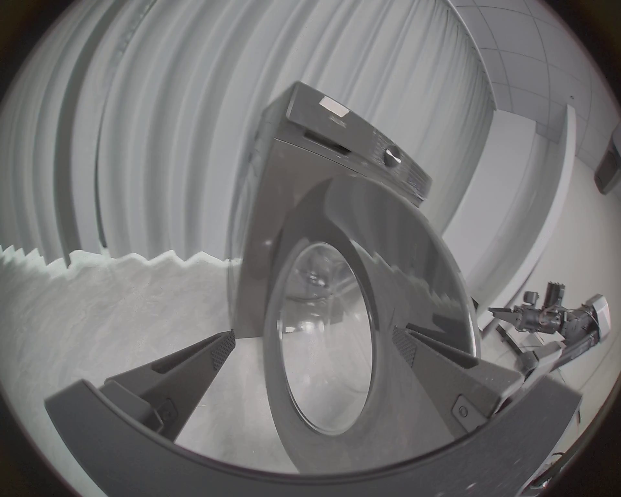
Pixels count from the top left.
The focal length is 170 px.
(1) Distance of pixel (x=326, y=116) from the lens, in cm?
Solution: 28.1 centimetres
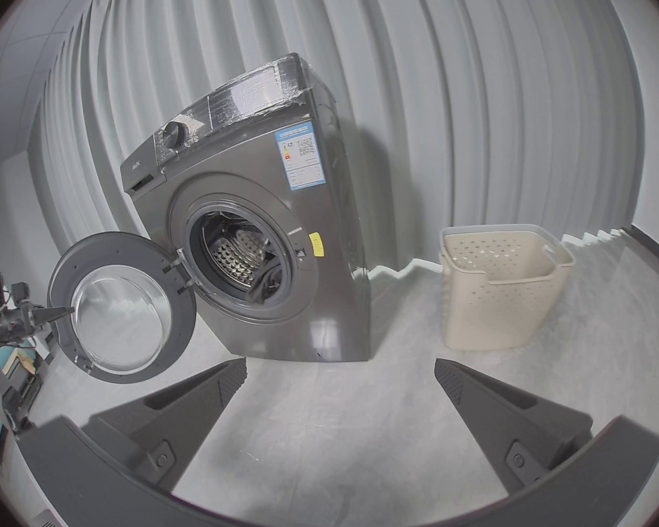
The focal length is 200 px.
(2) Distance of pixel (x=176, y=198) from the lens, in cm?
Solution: 42.5 centimetres
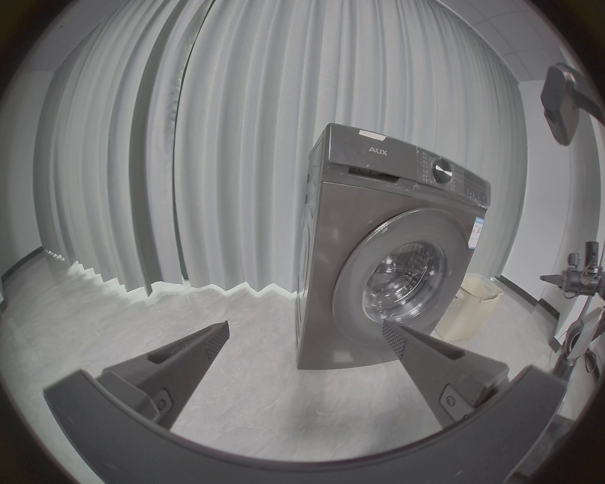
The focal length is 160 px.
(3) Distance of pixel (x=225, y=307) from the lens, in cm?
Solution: 88.5 centimetres
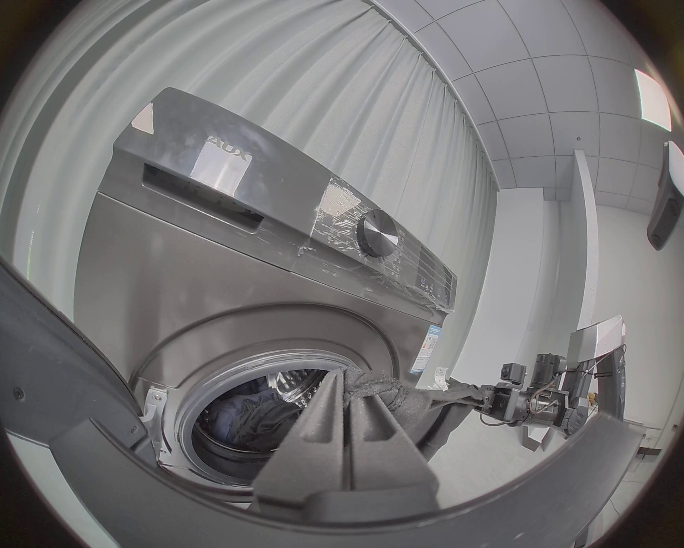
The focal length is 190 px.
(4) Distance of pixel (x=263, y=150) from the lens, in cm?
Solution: 14.8 centimetres
